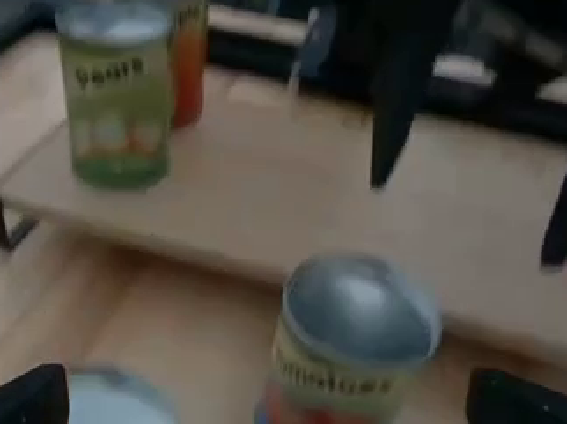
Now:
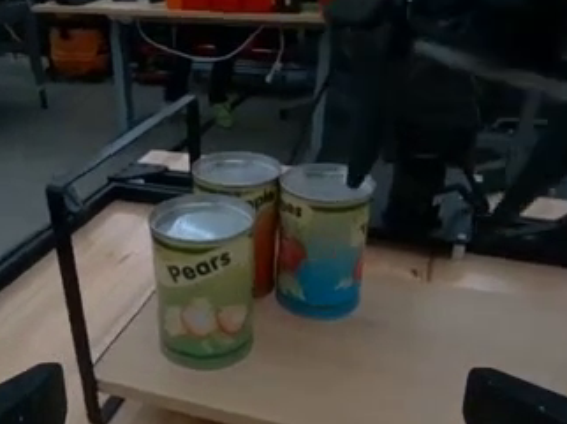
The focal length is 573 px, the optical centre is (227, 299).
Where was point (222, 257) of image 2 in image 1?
[133, 64]
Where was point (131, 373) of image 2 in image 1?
[41, 192]
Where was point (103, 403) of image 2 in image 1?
[10, 229]
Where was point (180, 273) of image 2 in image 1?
[88, 79]
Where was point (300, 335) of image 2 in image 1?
[220, 167]
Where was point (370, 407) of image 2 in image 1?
[282, 236]
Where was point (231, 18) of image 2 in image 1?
out of view
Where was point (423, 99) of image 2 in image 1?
out of view
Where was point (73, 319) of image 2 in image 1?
out of view
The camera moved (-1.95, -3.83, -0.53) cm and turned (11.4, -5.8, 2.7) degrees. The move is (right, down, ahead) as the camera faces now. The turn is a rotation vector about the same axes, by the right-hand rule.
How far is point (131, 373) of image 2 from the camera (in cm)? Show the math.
In image 1: (41, 192)
Lens distortion: small
Without the rotation = (41, 192) rotated by (-11.4, 5.8, -2.7) degrees = (104, 316)
Shift in y = 316 - 373 = -57 px
Pixels from centre = 316 - 299 = 17 px
Depth = (focal length * move down - pixels from centre * move ahead) / shift = (573 * (-3.83) - 17 * (-0.53)) / (-57) = (-2194.59 - (-9.01)) / (-57) = -2185.58 / (-57) = 38.3 cm
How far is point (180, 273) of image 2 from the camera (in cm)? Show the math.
In image 1: (88, 79)
Lens distortion: small
Without the rotation = (88, 79) rotated by (-11.4, 5.8, -2.7) degrees = (147, 210)
Shift in y = 210 - 273 = -63 px
Pixels from centre = 210 - 299 = -89 px
Depth = (focal length * move down - pixels from centre * move ahead) / shift = (573 * (-3.83) - (-89) * (-0.53)) / (-63) = (-2194.59 - 47.17) / (-63) = -2241.76 / (-63) = 35.6 cm
